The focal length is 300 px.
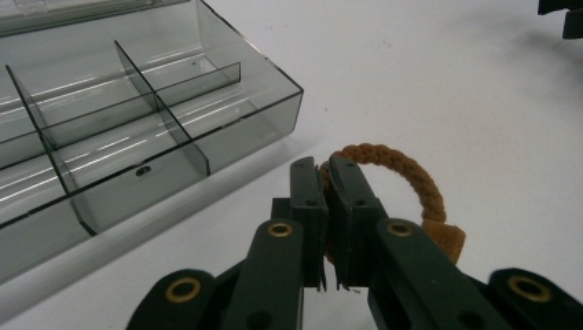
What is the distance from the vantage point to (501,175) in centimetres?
21.1

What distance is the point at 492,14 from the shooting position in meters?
0.381

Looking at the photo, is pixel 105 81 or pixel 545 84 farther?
pixel 545 84

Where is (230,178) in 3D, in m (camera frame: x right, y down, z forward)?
(-0.037, 0.008, 0.178)

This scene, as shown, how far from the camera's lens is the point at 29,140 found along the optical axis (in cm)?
15.3

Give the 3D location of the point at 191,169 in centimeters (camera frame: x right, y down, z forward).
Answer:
(-4.9, 0.2, 14.7)

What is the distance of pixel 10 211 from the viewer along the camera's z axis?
145 millimetres

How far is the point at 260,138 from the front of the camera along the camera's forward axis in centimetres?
17.0

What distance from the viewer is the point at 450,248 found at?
0.088 m

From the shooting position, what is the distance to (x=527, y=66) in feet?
1.025

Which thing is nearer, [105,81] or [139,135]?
[139,135]

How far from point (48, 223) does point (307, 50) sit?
22.8 cm

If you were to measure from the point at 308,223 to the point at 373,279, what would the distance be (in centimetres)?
2.2

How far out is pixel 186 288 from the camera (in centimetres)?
6.0

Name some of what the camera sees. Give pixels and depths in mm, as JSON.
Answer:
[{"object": "box", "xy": [139, 138], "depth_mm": 181}]

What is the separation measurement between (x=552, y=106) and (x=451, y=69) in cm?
9.5

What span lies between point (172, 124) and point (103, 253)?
7.9cm

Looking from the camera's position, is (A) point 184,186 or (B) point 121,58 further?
(B) point 121,58
